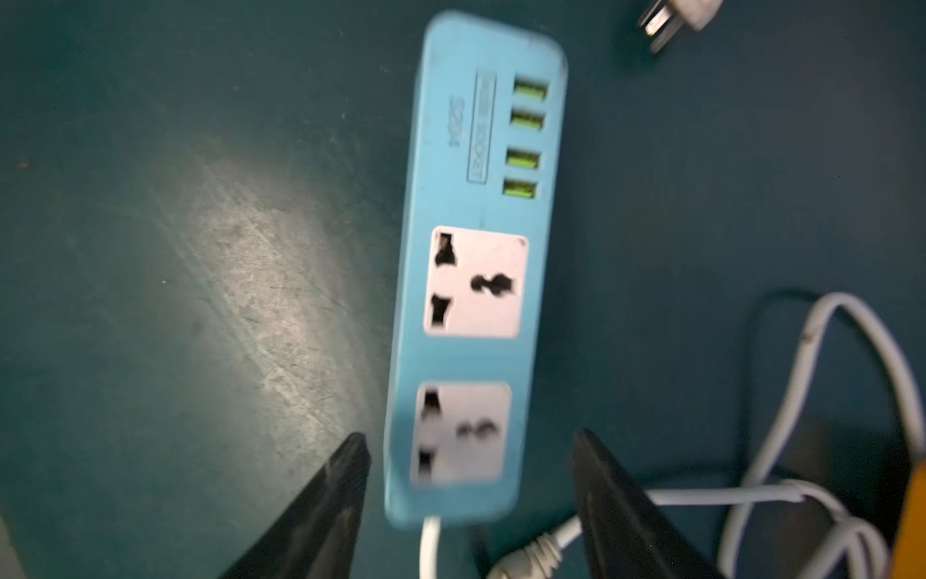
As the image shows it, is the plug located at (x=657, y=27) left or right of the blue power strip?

right

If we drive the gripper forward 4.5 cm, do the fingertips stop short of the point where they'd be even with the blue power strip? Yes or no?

Yes

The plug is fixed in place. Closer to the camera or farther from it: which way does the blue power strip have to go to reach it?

farther

